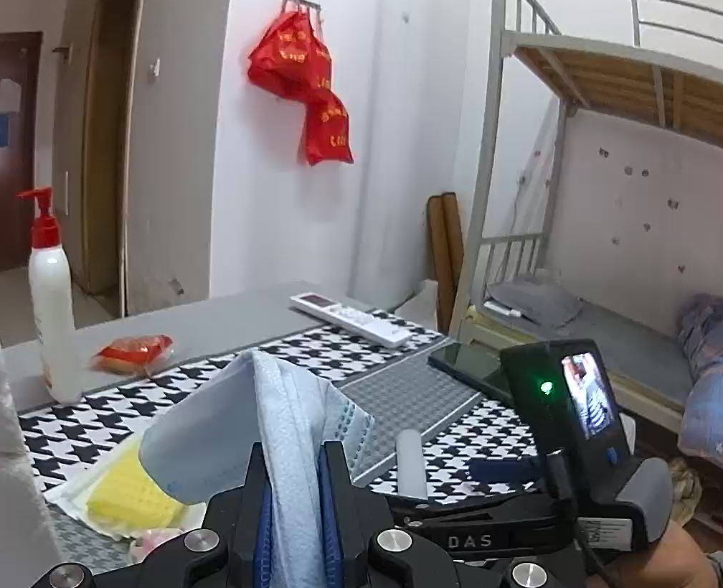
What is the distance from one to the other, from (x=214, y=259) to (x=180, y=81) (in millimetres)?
726

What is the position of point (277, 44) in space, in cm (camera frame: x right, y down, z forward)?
(-25.0, -85.8, 131.6)

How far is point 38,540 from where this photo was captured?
0.140 m

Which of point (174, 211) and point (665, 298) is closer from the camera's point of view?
point (174, 211)

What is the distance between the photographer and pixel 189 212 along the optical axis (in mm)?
1533

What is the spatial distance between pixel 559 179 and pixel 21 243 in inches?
156.09

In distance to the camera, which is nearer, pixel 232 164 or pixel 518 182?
pixel 232 164

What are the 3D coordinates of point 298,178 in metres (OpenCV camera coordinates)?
(-0.238, -0.454, 1.678)

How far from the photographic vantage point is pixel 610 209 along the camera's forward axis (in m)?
2.039

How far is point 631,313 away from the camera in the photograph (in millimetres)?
2020

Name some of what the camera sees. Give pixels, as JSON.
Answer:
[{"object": "metal bunk bed", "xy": [687, 128]}]

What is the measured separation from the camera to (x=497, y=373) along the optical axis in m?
0.520

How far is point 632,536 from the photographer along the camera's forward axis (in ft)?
0.481

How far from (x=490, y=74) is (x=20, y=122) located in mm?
3454

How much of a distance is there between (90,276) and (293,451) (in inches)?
117.62

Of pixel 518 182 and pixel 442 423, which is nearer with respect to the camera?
pixel 442 423

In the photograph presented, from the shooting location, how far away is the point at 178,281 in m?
1.654

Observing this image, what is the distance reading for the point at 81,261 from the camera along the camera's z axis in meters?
2.571
